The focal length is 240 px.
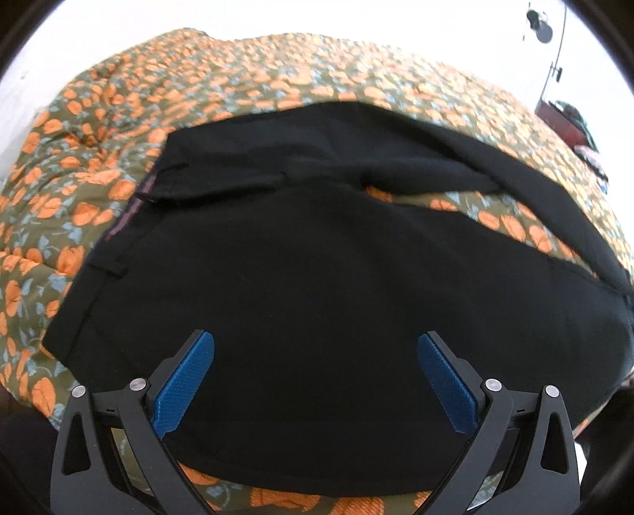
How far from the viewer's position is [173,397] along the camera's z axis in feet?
0.217

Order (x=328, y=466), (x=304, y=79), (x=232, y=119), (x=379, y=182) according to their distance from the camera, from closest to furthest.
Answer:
1. (x=328, y=466)
2. (x=379, y=182)
3. (x=232, y=119)
4. (x=304, y=79)

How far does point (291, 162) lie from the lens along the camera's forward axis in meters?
0.233

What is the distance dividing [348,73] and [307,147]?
414 millimetres

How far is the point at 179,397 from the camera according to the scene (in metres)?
0.070

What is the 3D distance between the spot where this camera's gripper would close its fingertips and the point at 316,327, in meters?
0.009

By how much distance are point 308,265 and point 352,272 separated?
0.029m

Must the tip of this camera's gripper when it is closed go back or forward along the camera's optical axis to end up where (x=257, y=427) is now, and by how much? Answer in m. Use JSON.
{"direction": "back", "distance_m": 0.021}

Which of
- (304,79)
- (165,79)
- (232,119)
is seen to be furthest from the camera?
(165,79)

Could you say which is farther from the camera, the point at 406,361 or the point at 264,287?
the point at 264,287

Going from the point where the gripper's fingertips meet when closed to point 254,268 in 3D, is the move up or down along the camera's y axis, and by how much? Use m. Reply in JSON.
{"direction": "up", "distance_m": 0.030}

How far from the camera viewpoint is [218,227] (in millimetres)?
178

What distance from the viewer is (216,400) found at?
11.5cm

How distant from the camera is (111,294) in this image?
0.142 m

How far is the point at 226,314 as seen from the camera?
0.142m

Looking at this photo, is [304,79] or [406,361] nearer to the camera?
[406,361]

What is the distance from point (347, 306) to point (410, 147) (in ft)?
0.758

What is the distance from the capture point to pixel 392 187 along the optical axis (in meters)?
0.226

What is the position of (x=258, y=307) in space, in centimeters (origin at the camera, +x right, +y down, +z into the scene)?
(-3.4, 2.8, 14.5)

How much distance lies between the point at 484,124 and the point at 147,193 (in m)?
0.601

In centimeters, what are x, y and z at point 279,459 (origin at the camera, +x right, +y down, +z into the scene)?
(-1.9, 10.9, 10.1)

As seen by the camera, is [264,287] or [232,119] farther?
[232,119]

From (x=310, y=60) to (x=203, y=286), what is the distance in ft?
2.667

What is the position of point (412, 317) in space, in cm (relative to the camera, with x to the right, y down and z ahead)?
(6.2, 3.5, 14.2)

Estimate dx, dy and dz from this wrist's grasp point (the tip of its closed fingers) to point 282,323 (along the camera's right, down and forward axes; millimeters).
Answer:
(-18, 1, 10)

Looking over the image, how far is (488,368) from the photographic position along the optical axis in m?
0.119

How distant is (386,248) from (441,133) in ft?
0.722
